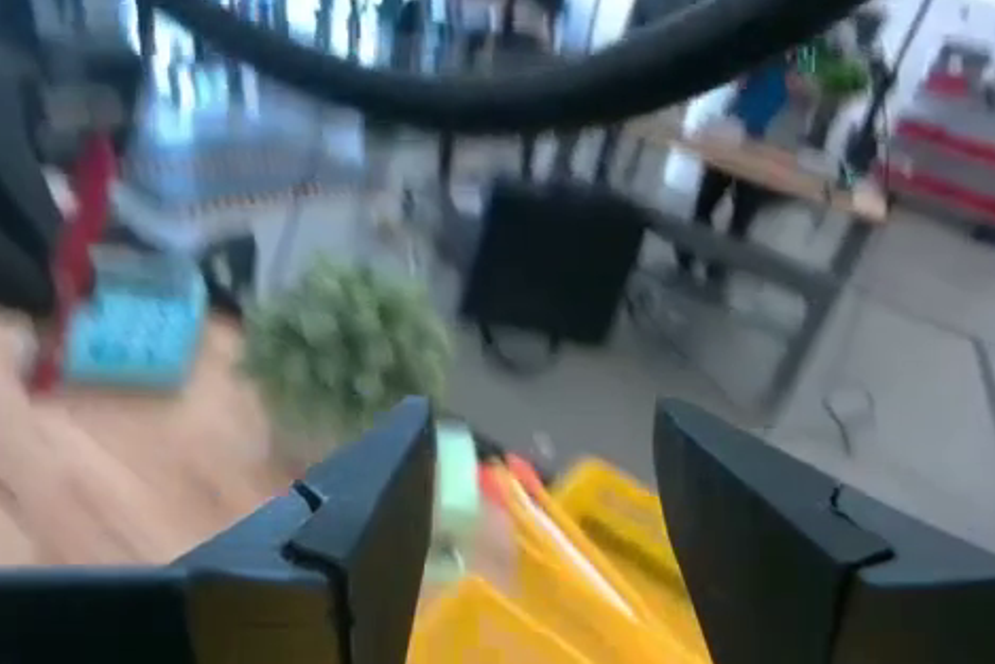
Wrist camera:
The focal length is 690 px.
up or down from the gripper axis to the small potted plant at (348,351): down
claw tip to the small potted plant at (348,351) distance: 34.5cm
